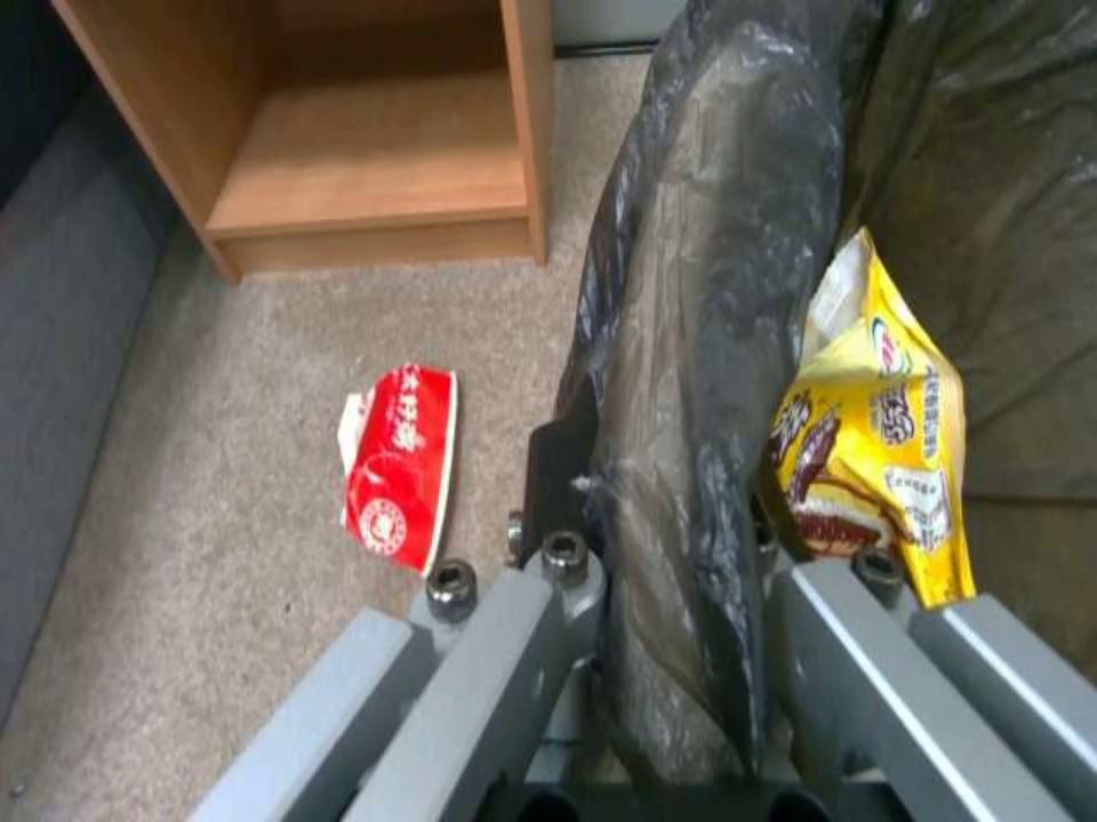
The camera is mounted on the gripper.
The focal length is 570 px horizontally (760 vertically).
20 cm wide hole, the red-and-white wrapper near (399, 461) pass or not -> yes
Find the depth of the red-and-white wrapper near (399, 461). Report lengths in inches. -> That's 20.9 in.
